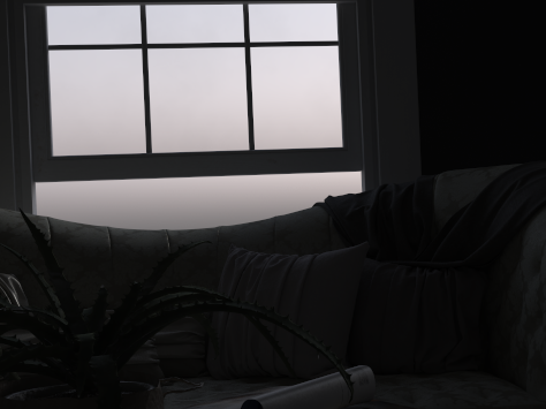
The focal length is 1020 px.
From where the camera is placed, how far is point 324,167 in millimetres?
4363

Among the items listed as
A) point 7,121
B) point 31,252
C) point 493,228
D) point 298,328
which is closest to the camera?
point 298,328

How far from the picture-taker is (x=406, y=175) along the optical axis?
14.1 ft

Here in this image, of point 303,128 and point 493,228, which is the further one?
point 303,128

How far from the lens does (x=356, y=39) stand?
4390 millimetres

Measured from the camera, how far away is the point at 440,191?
143 inches

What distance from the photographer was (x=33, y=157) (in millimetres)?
4293

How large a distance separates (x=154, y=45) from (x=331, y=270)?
1.50 m

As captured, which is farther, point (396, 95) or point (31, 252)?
point (396, 95)

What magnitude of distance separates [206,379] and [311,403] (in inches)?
80.2

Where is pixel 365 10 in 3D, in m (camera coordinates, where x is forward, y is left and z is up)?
(4.34, -0.40, 0.82)

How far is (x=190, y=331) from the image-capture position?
3.50 m

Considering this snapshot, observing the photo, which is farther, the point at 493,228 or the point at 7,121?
the point at 7,121

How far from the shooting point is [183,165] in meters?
4.33

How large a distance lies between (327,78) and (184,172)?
28.7 inches

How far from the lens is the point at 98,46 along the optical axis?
4.35 m

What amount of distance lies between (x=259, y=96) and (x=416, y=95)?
666 millimetres

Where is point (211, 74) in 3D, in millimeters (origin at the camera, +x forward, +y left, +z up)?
(4376, 257, 549)

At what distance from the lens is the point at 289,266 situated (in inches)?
134

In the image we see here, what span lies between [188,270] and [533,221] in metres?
1.26

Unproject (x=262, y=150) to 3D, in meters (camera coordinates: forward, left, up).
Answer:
(4.36, 0.04, 0.23)

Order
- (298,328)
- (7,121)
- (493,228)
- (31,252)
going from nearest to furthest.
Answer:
(298,328)
(493,228)
(31,252)
(7,121)

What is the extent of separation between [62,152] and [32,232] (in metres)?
3.30
